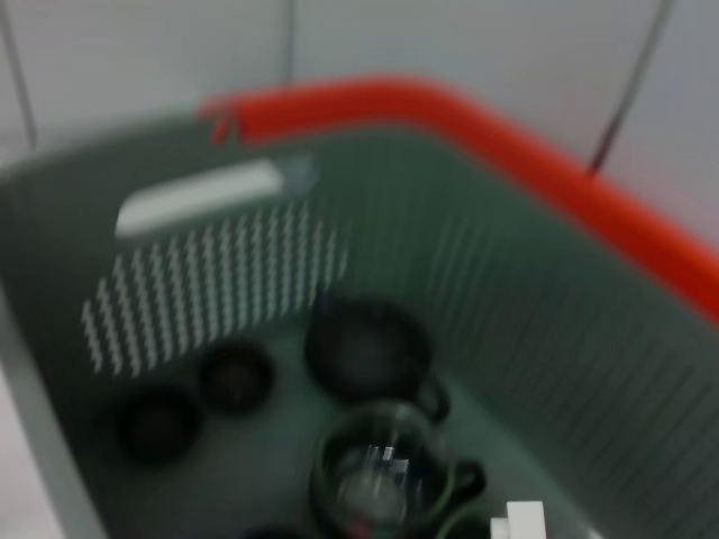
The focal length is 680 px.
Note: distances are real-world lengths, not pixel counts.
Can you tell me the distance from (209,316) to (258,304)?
3.4 centimetres

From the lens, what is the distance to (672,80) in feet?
1.059

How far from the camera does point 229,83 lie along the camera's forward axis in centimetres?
66.3

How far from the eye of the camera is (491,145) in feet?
1.161

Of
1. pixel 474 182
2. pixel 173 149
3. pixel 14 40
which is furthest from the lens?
pixel 14 40

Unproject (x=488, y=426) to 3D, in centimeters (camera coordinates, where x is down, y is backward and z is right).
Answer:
(9.7, -43.1, 7.7)

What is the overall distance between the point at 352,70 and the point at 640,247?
349 mm

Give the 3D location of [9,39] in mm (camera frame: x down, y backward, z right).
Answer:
(-182, -535, -278)

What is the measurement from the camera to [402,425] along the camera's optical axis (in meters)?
0.410

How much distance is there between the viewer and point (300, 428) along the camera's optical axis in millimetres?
413

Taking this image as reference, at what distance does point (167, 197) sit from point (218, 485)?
26.4cm

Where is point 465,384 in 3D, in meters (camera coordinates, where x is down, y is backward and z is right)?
(0.075, -0.451, 0.066)

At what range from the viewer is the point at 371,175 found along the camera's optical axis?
0.393 meters

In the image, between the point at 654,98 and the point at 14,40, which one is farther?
the point at 14,40

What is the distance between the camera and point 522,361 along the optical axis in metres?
0.395

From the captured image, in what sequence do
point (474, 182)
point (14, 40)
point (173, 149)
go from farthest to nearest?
point (14, 40) > point (474, 182) > point (173, 149)

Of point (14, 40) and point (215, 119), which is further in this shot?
point (14, 40)

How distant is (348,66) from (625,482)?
1.304 feet

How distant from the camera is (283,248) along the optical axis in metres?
0.401

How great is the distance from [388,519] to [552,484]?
0.104 m

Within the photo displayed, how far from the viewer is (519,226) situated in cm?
35.6

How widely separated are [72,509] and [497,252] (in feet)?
0.816

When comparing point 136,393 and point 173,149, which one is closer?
point 173,149
